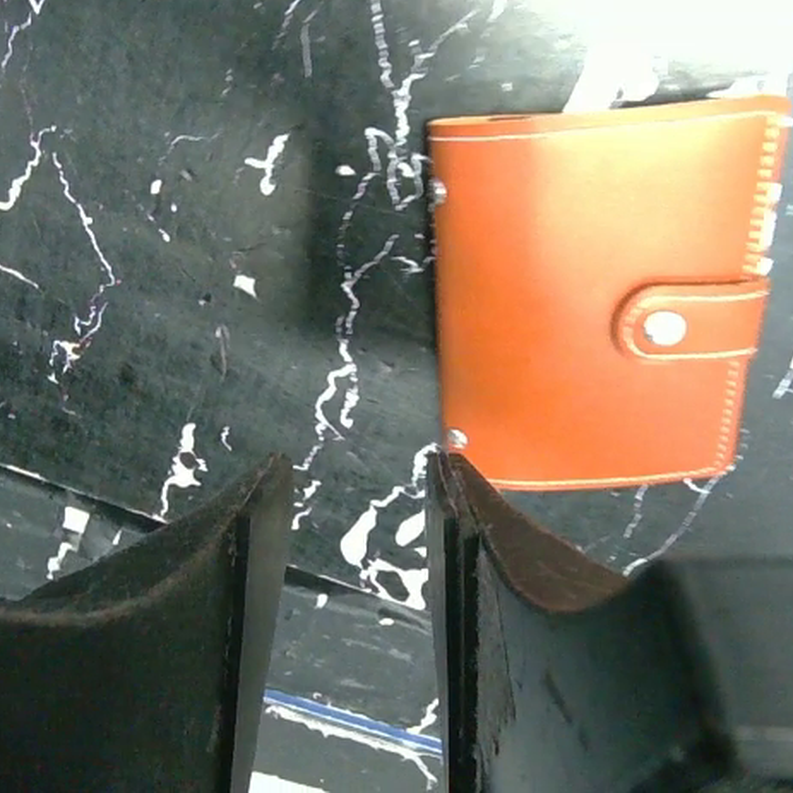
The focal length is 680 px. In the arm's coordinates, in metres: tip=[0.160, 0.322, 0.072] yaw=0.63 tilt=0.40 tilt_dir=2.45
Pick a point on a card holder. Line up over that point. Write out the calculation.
Card holder: at (605, 237)
Spot straight below the gripper: (382, 355)
Offset right in the picture ≈ 0.055 m
Offset up in the picture ≈ 0.042 m
Picture right, in the arm's axes = (cos(yaw), sin(yaw)) = (cos(0.63), sin(0.63)) = (0.808, 0.589)
Picture up, in the arm's axes = (-sin(yaw), cos(yaw)) = (-0.589, 0.808)
Move = offset right × picture right + offset up × picture up = 0.055 × (0.808, 0.589) + 0.042 × (-0.589, 0.808) = (0.020, 0.066) m
Target = tip + move = (0.160, 0.322) + (0.020, 0.066) = (0.180, 0.388) m
Distance to move = √(0.020² + 0.066²) = 0.069 m
Lined up before moving (within 0.02 m)? 0.069 ≥ 0.02, so no
